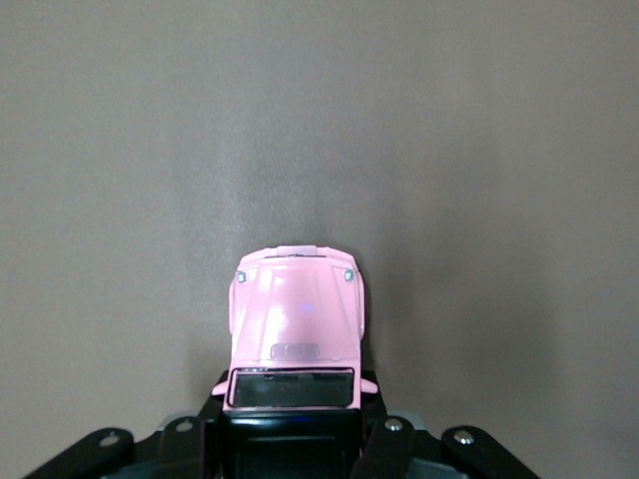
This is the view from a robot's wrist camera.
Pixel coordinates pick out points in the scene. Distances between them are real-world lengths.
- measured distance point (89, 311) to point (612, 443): 233 mm.
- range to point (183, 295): 169 mm.
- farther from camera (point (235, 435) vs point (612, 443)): Point (612, 443).
